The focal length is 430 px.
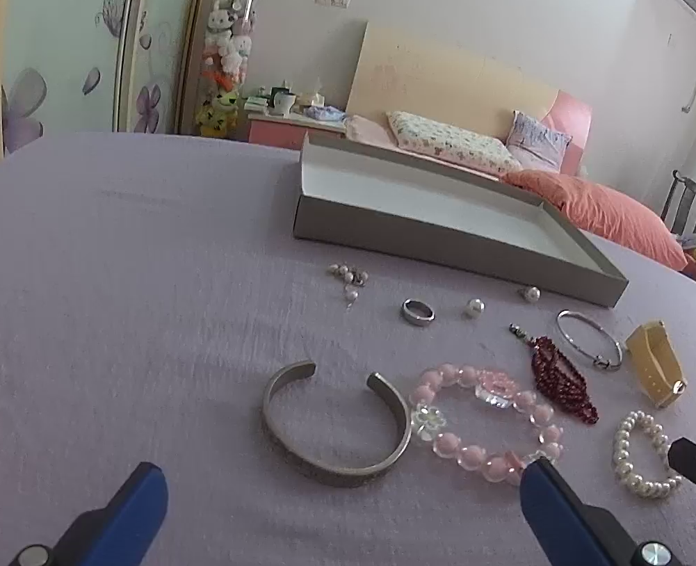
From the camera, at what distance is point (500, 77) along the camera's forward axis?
2134 mm

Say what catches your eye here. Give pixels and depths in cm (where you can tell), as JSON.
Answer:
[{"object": "pink bead bracelet", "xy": [488, 431]}, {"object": "silver cuff", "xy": [334, 431], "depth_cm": 18.1}, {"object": "lilac tablecloth", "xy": [69, 347], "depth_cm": 18.0}, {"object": "ring", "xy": [418, 311]}]

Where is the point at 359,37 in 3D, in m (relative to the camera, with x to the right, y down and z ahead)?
(0.063, -1.328, 2.025)

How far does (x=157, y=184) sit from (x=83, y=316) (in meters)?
0.191

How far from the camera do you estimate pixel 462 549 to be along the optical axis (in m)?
0.142

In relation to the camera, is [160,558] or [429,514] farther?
[429,514]

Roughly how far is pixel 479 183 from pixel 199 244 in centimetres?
37.5

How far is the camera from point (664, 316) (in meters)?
0.428

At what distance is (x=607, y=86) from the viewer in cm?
220.3

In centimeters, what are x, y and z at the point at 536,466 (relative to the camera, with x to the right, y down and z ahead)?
(4.9, 4.6, 9.5)

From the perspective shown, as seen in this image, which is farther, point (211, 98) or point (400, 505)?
point (211, 98)

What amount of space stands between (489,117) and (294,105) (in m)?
1.090

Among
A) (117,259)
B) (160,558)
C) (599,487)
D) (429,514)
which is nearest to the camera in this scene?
(160,558)

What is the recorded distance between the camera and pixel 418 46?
6.648 feet

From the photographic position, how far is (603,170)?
2532 mm

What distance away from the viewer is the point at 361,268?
30.7cm

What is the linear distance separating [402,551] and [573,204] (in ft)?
4.677

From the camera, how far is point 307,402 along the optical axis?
19.2cm
